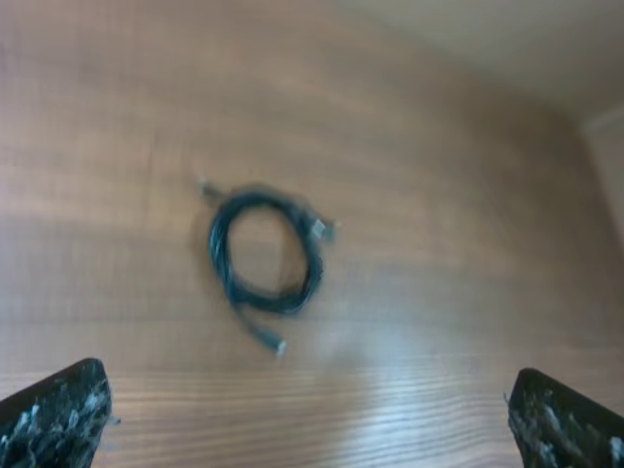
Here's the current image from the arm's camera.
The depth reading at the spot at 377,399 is 43.3 centimeters.
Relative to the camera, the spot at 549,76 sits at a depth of 82.0 centimeters.
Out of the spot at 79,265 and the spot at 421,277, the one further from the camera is the spot at 421,277.
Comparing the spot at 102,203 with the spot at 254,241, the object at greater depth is the spot at 254,241.
